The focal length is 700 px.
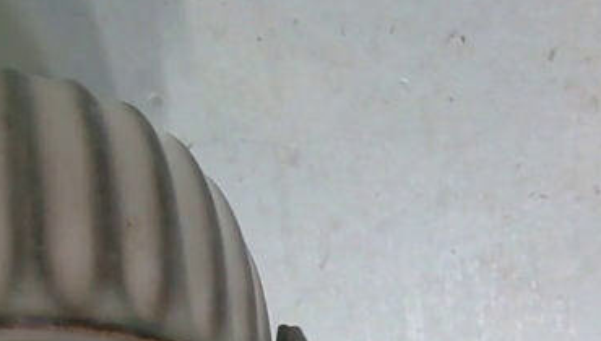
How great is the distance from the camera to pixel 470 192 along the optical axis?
22.1 cm

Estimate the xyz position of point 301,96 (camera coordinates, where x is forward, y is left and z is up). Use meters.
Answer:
(0.189, 0.000, 0.019)

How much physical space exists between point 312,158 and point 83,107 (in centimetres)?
9.8

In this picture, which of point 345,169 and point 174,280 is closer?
point 174,280

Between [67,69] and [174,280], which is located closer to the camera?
[174,280]

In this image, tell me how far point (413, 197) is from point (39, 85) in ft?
0.43

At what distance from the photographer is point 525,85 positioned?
21.4cm

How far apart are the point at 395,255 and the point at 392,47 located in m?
0.07

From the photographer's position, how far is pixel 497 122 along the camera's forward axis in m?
0.21

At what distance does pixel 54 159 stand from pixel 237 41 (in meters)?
0.09

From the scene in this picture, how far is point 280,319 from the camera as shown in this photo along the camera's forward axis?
211mm

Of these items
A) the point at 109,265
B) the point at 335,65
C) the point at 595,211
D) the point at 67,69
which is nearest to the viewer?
the point at 109,265

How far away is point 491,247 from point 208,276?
5.91 inches

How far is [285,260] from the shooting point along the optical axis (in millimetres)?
205

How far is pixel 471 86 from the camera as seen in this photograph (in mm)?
208

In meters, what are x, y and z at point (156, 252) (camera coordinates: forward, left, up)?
(0.096, 0.020, -0.012)

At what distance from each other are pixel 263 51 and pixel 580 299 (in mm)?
157

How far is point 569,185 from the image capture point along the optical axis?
235 millimetres

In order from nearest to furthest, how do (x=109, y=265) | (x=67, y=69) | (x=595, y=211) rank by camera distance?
1. (x=109, y=265)
2. (x=67, y=69)
3. (x=595, y=211)

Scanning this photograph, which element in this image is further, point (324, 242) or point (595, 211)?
point (595, 211)

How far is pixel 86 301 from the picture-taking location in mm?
86

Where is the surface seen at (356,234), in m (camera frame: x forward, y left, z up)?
(0.210, -0.017, -0.020)

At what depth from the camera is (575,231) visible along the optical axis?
24.4cm
